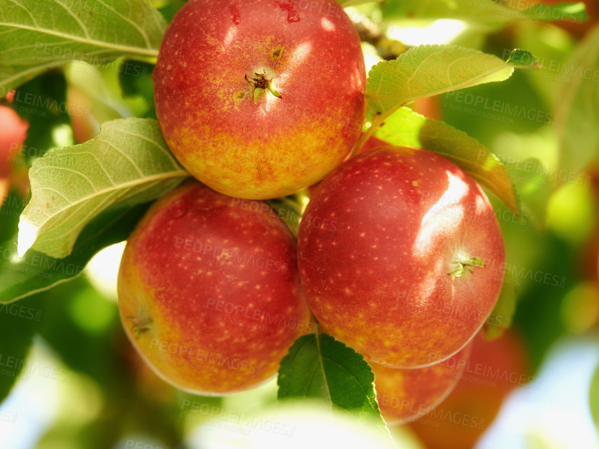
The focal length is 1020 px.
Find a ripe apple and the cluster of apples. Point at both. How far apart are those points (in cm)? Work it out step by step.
Ripe apple: pixel (260, 86), depth: about 31.8 cm
Cluster of apples: pixel (352, 229), depth: about 32.8 cm
Difference across the image: about 5.4 cm
Depth difference = 32.8 - 31.8 = 1.0 cm
Straight-line distance = sqrt(difference across the image^2 + depth difference^2) = sqrt(5.4^2 + 1.0^2) = 5.5 cm
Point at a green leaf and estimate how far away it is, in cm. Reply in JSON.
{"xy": [47, 21], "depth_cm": 34.5}
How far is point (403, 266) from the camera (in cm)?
32.2
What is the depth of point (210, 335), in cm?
34.5
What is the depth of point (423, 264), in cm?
32.2
